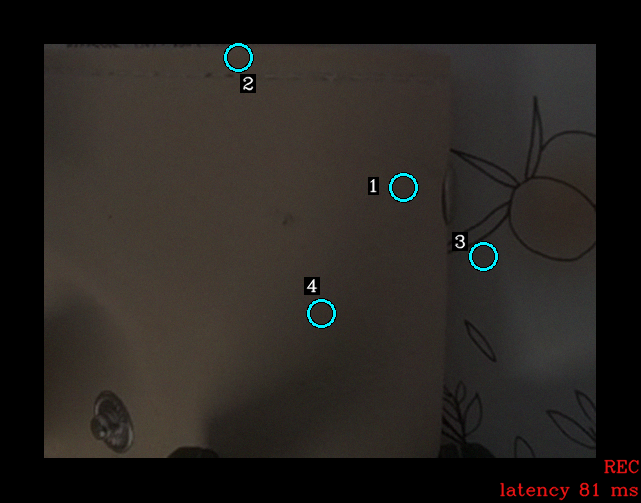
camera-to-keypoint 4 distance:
0.084 m.
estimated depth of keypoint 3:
0.092 m.
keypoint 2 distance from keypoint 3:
0.037 m.
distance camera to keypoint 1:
0.080 m.
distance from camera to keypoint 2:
0.083 m.
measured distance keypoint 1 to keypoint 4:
0.016 m.
